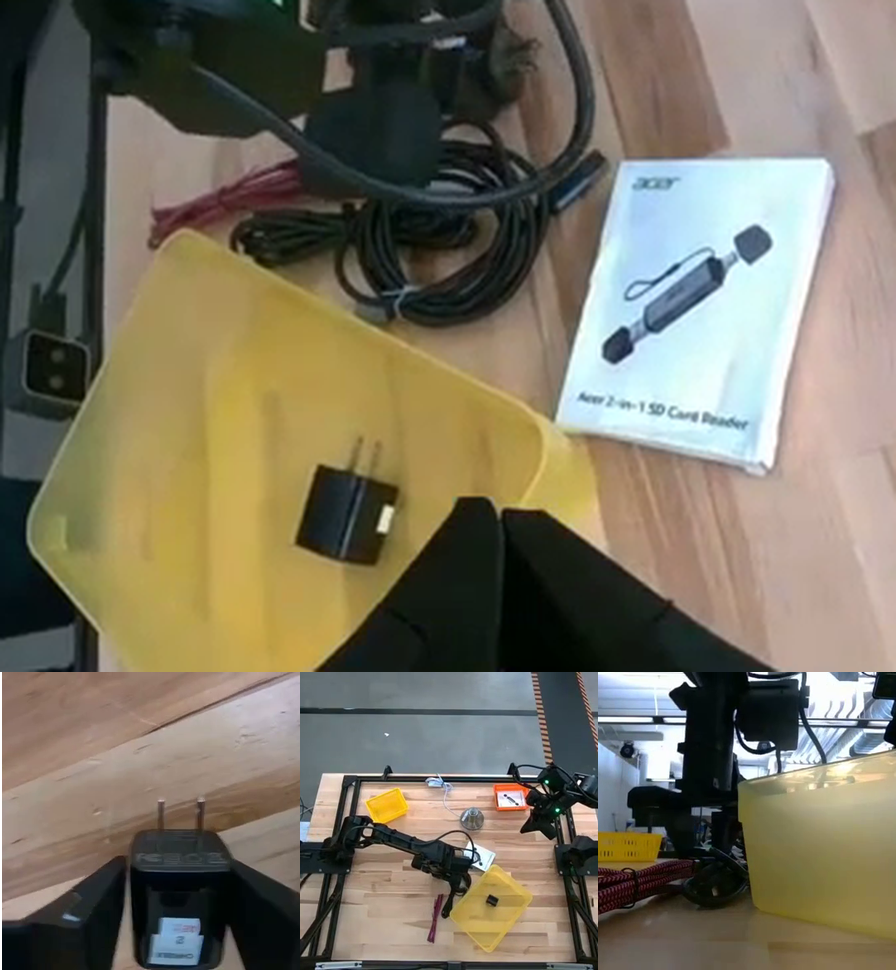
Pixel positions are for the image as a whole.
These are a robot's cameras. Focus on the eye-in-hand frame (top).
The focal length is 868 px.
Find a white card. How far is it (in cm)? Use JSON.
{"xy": [705, 304], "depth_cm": 33.4}
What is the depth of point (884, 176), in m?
0.32
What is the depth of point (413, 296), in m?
0.41
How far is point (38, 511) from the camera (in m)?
0.45
